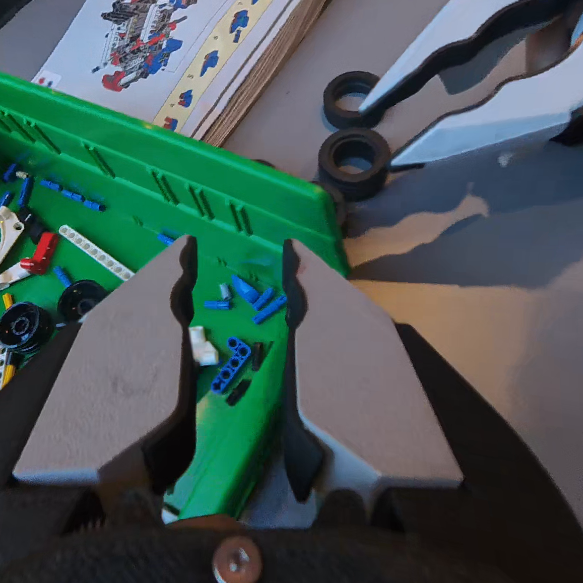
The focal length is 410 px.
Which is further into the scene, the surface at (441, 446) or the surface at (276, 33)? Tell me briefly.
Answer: It would be the surface at (276, 33).
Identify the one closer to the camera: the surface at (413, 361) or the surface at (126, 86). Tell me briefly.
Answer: The surface at (413, 361) is closest.
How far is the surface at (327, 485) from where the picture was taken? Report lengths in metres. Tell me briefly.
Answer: Approximately 0.073 m.
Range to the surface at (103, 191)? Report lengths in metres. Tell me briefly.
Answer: It's about 0.255 m away.
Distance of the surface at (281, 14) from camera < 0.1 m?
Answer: No
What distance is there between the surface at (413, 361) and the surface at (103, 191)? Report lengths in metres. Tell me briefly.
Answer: About 0.240 m apart.
